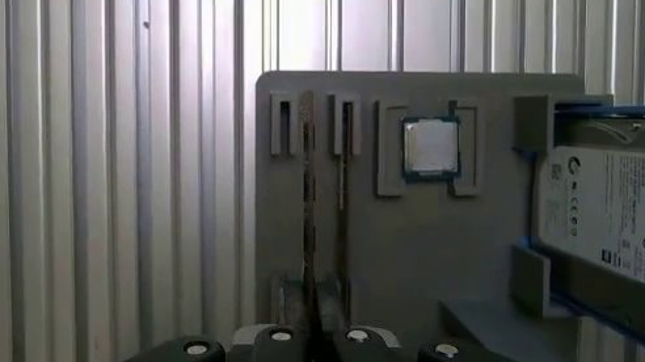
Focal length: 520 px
> Looking at the picture, what's the actual width of the square silver processor chip seen at column 431, row 138? Give it in millimeters.
32 millimetres.
> Camera distance of the square silver processor chip seen at column 431, row 138? Give it in millimeters.
305 millimetres.
